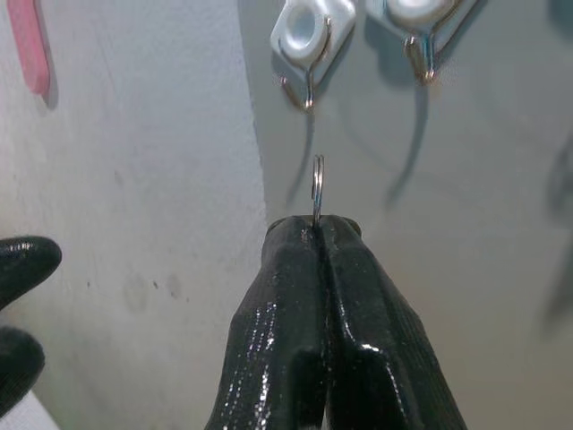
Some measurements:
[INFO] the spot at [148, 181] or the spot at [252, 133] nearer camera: the spot at [252, 133]
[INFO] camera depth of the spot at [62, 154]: 0.55 m
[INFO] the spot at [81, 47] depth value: 0.40 m
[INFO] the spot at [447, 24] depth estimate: 0.14 m
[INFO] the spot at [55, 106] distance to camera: 0.51 m
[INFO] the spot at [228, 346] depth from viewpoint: 0.06 m
